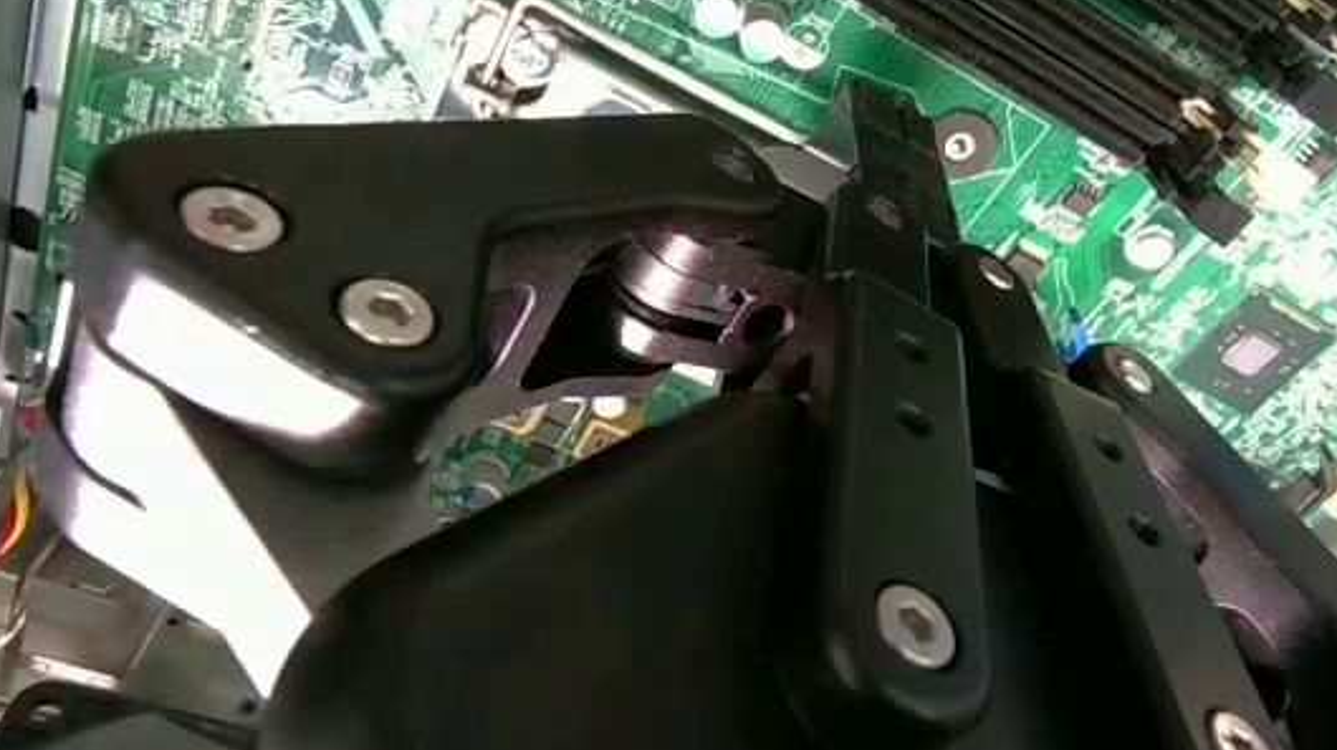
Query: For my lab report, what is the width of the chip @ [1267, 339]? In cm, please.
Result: About 2.2 cm across.
